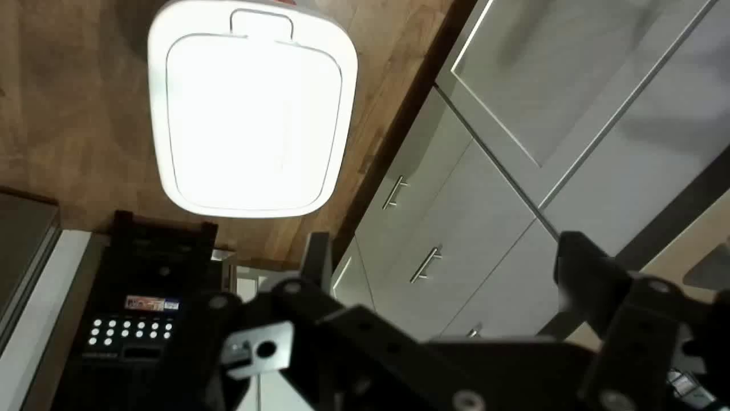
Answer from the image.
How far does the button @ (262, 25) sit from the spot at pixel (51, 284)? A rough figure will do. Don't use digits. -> one hundred thirteen centimetres
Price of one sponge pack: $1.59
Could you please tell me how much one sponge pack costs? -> One sponge pack costs $1.59.
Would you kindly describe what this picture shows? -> A wrist or gripper camera looks over a kitchen-like area with a white, rounded-corner bin-like object on a wood-look floor, pale cabinets with metal handles, and dark gripper parts in the foreground.
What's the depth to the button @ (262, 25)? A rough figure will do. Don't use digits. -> sixty-one centimetres
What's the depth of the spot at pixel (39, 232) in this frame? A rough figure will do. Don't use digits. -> one hundred twenty-five centimetres
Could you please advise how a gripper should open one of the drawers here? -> Grasp the metal bar handle firmly near its middle and pull it straight out, slowly and evenly.
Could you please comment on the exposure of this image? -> Uneven, with overexposed whites and deep shadows
